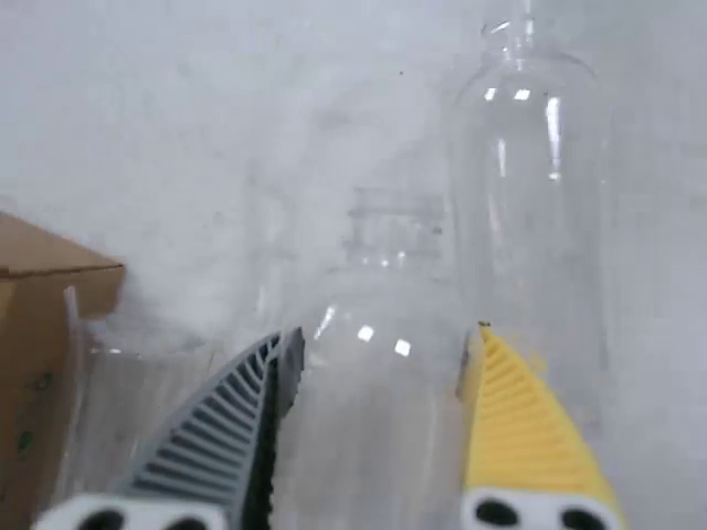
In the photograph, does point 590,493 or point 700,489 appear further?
point 700,489

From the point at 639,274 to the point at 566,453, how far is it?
10.0 centimetres

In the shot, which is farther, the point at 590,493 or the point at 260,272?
the point at 260,272

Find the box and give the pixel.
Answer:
[50,277]

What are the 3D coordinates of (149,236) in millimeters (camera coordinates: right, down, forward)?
(-78, -13, 190)

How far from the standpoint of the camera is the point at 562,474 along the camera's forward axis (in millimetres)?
83

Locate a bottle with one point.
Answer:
[387, 282]

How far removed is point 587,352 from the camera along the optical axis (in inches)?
6.51

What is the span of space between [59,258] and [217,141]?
6.6 cm

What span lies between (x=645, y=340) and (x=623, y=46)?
9.5 cm

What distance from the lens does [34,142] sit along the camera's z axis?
0.641ft

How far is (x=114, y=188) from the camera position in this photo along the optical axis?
0.625ft

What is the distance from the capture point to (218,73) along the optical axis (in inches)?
7.16

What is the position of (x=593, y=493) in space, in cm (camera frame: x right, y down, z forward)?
(3.8, 3.5, 7.9)

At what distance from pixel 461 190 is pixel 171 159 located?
0.107m

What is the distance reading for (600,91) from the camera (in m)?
0.162

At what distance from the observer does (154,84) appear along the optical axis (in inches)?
7.34

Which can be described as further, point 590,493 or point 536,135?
point 536,135

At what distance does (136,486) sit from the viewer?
0.079 meters
